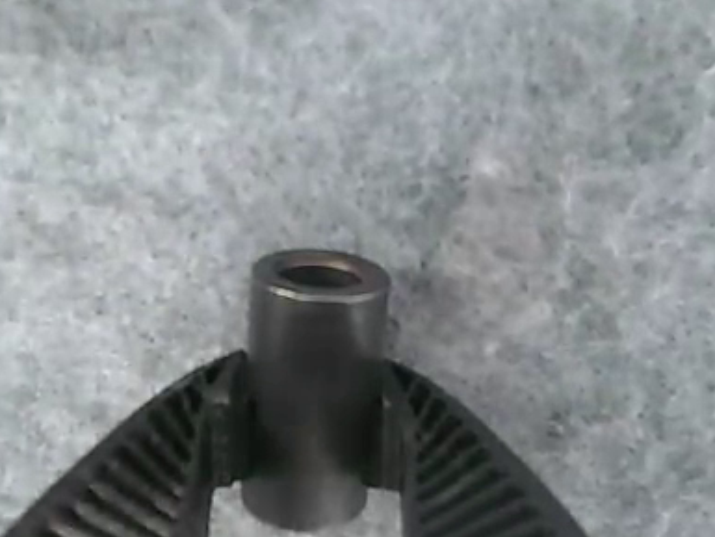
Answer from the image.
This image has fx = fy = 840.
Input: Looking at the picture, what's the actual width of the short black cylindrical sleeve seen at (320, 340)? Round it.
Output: 2 cm
